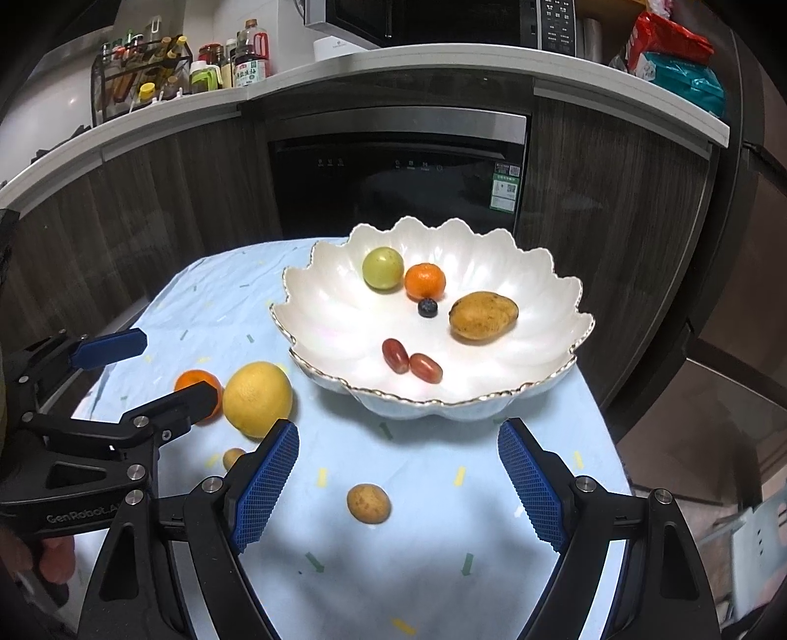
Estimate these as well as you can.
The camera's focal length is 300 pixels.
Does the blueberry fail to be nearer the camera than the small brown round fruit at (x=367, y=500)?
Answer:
yes
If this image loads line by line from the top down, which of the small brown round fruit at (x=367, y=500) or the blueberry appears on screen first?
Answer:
the blueberry
